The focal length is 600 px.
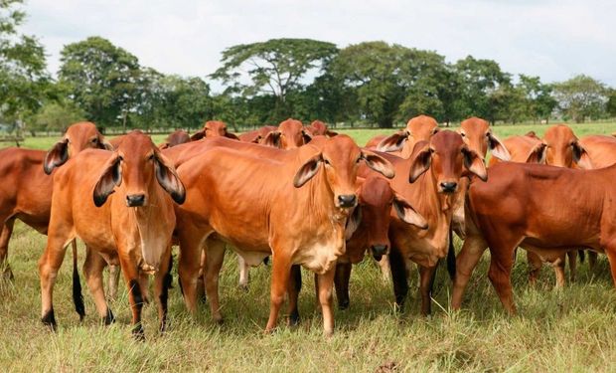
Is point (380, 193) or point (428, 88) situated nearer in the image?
point (380, 193)

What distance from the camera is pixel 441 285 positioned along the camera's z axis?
5.88 m

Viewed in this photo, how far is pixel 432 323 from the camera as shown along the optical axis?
14.6 ft

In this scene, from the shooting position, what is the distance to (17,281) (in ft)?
19.6

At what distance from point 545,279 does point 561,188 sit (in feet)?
5.06

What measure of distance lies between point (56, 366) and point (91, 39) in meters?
50.9

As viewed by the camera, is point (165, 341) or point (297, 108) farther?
point (297, 108)

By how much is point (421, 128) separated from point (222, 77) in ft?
144

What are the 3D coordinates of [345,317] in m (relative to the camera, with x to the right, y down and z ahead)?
(0.31, 1.07, 4.95)

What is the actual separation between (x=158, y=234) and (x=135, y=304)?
53 cm

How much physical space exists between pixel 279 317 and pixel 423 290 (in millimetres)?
1200

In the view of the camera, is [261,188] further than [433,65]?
No

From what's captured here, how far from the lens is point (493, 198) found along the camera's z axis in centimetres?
476

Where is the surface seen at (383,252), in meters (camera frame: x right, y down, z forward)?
(0.56, 0.49, 4.50)

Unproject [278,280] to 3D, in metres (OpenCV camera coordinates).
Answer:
(-0.21, 0.69, 4.41)

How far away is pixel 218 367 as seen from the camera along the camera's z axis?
146 inches

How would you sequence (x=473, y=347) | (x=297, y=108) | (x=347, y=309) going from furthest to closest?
(x=297, y=108)
(x=347, y=309)
(x=473, y=347)

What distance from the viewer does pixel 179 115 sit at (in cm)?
5044

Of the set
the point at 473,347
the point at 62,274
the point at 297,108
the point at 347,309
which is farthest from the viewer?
the point at 297,108

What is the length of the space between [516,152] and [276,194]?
14.6 ft

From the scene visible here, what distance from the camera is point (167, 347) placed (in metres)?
3.95

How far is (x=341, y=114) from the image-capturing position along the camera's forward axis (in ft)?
171

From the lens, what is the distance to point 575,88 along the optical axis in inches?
2635
